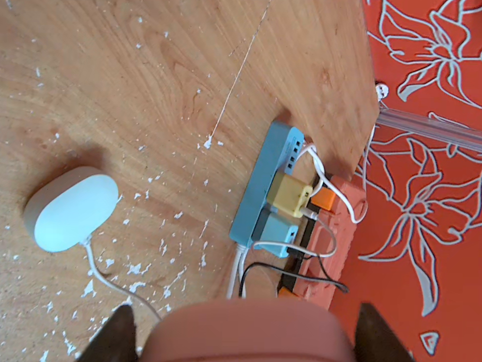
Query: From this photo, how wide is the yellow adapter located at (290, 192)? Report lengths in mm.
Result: approximately 48 millimetres
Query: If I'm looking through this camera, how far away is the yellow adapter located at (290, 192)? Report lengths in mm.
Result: approximately 412 millimetres
